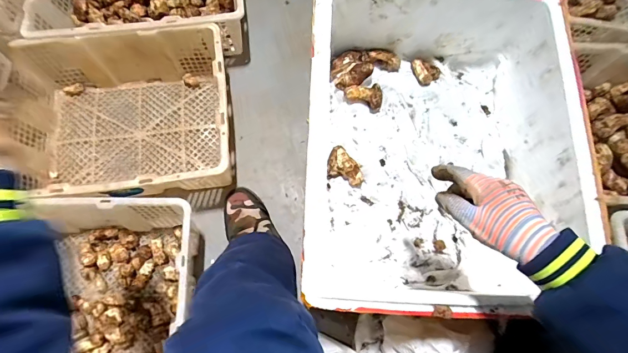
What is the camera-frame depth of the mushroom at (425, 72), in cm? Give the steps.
Edge pixels: (415, 58), (430, 84)
Real size across the view ~ 6.5 cm
Size in pixels = sqrt((430 - 415)**2 + (84 - 58)**2) = 30 px
Focal length ~ 360 px
Depth = focal length * real size / size in pixels = 360 * 6.5 / 30 = 78.0 cm
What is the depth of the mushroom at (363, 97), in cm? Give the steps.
Edge pixels: (344, 96), (382, 96)
Real size across the view ~ 8.4 cm
Size in pixels = 382 - 344 = 38 px
Depth = focal length * real size / size in pixels = 360 * 8.4 / 38 = 79.6 cm
